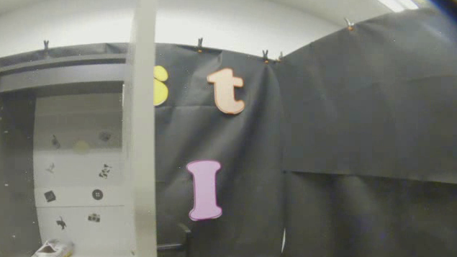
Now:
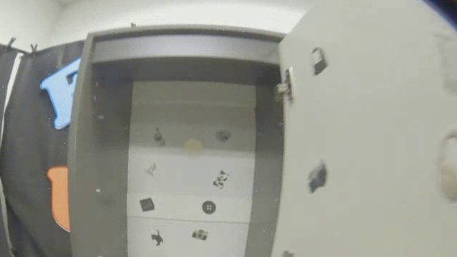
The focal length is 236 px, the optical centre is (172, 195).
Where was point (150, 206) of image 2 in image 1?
[52, 198]
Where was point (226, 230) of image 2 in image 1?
[113, 212]
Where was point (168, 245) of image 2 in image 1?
[70, 228]
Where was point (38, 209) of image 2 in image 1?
out of view
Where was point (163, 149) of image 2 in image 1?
[59, 151]
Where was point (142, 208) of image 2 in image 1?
[46, 199]
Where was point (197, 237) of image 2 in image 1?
[92, 219]
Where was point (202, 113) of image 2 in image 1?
[88, 120]
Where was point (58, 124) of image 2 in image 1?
out of view
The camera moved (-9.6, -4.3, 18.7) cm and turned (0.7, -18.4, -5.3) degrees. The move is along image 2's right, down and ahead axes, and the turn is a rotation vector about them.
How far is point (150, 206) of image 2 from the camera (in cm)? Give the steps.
Match in image 1: (52, 198)
Lens distortion: too large to triangulate
Depth by eye ≈ 65.9 cm
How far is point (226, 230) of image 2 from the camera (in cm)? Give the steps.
Match in image 1: (113, 212)
Lens distortion: too large to triangulate
Depth by eye ≈ 64.1 cm
